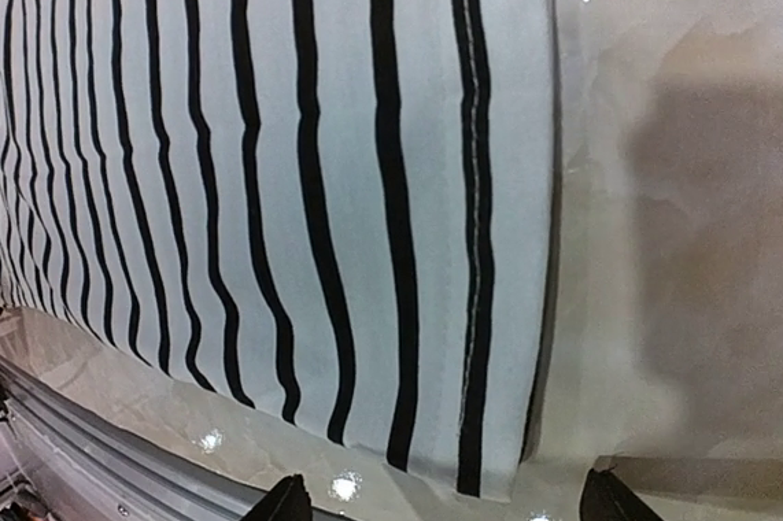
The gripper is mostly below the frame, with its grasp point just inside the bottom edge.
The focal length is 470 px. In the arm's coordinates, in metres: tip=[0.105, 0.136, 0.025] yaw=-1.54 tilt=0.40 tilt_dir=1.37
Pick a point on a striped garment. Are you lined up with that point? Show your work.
Striped garment: at (276, 152)
Where the gripper would land: (468, 461)
Offset right in the picture ~ -0.047 m
Offset up in the picture ~ 0.071 m
Picture right, in the arm's axes = (cos(yaw), sin(yaw)) = (cos(-1.54), sin(-1.54)) = (0.031, -1.000)
Picture up, in the arm's axes = (-sin(yaw), cos(yaw)) = (1.000, 0.031)
Move = offset right * picture right + offset up * picture up = -0.047 * (0.031, -1.000) + 0.071 * (1.000, 0.031) = (0.070, 0.049) m
Target = tip + move = (0.105, 0.136) + (0.070, 0.049) = (0.175, 0.185) m
Length of the move = sqrt(0.070**2 + 0.049**2) = 0.085 m
Lined up (within 0.02 m)? 0.085 >= 0.02, so no
